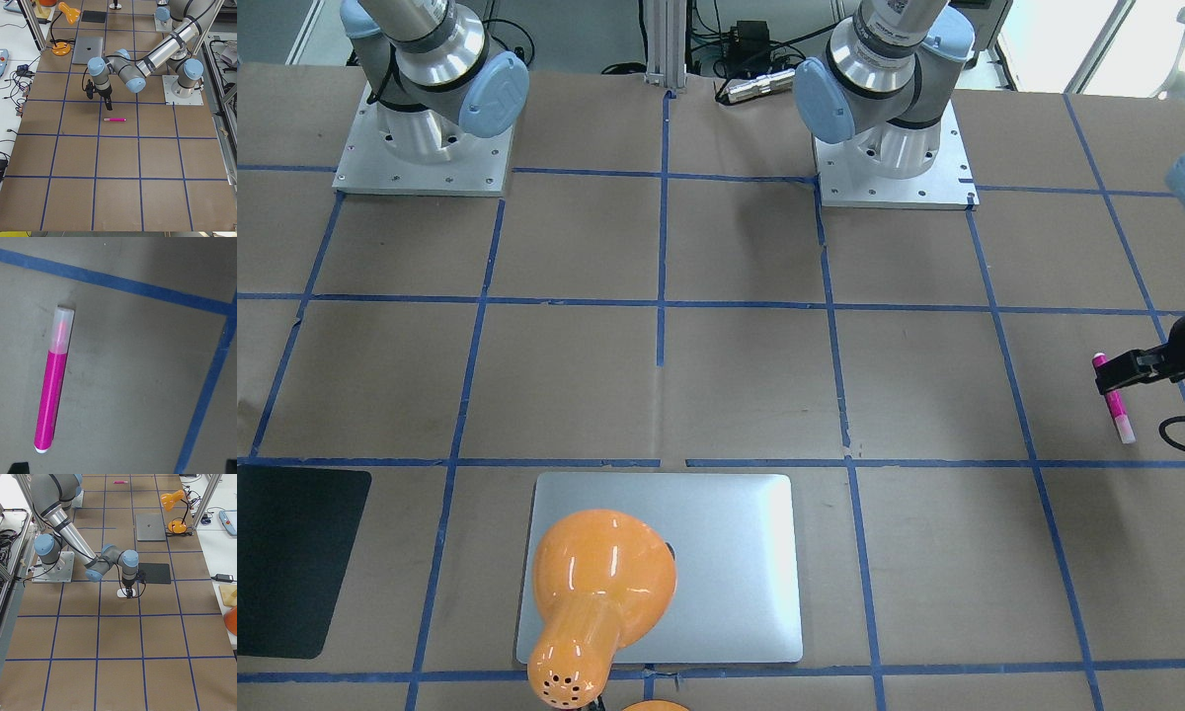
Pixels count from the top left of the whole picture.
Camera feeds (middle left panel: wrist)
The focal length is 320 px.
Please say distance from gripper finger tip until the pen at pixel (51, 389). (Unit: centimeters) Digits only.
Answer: 13
